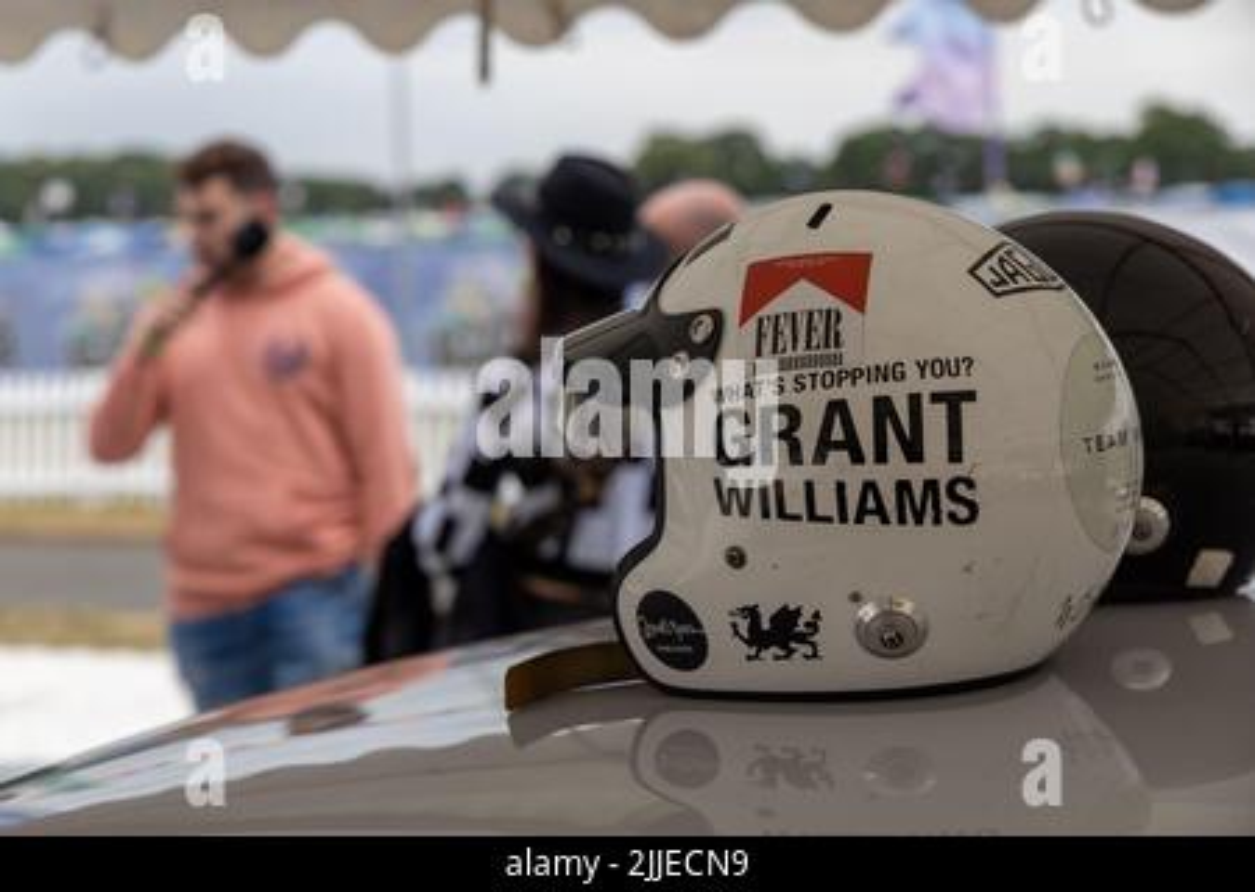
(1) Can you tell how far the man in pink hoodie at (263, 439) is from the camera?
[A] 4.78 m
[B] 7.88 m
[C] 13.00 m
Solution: [A]
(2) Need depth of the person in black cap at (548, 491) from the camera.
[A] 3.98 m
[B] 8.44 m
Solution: [A]
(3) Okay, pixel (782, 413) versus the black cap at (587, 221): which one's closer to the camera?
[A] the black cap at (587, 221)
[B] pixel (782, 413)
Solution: [B]
